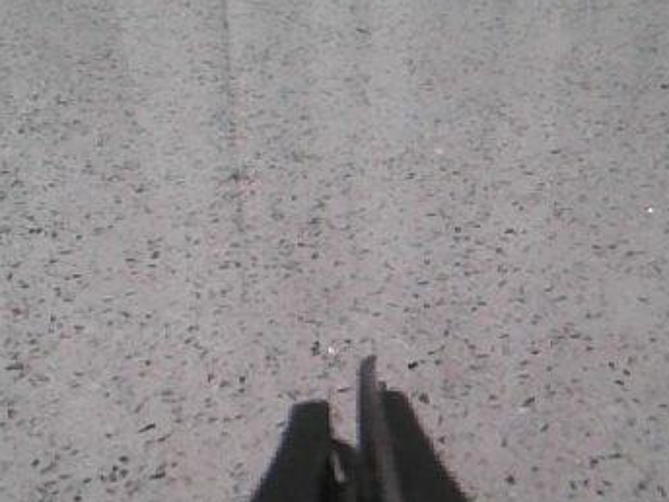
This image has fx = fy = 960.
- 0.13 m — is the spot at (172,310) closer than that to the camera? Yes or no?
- no
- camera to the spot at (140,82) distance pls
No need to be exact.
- The depth is 0.36 m.
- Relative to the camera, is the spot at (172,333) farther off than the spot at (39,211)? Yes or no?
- no
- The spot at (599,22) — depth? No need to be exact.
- Around 0.42 m.
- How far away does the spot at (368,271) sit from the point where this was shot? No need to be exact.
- Approximately 0.26 m.
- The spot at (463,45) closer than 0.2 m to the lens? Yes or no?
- no
